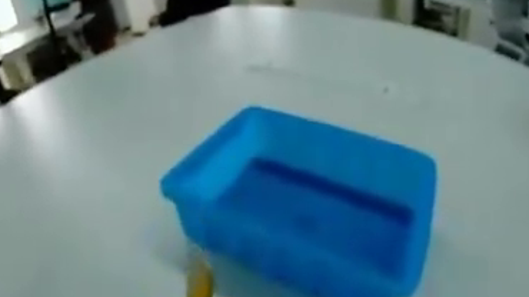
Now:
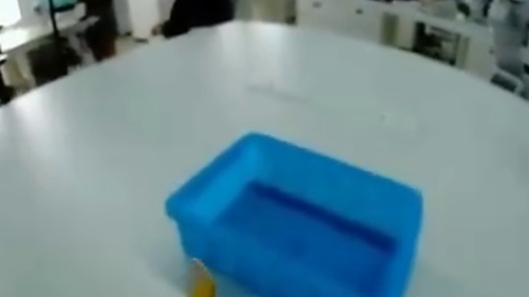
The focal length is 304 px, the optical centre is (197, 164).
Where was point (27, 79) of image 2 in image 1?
[28, 81]
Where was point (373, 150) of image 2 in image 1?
[380, 121]
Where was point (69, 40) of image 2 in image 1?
[67, 39]
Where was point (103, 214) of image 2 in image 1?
[103, 204]
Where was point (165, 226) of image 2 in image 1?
[162, 207]
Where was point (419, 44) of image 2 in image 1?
[419, 19]
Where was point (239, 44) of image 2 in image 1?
[237, 28]
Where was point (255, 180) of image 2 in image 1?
[257, 156]
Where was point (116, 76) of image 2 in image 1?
[114, 67]
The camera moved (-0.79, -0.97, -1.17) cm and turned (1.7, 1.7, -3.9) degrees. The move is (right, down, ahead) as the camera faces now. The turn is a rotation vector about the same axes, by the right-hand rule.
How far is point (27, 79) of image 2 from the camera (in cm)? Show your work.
In image 1: (28, 81)
Lens distortion: too large to triangulate
Estimated depth: about 226.7 cm
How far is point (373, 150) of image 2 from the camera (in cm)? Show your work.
In image 1: (380, 121)
Lens distortion: too large to triangulate
Estimated depth: about 33.4 cm
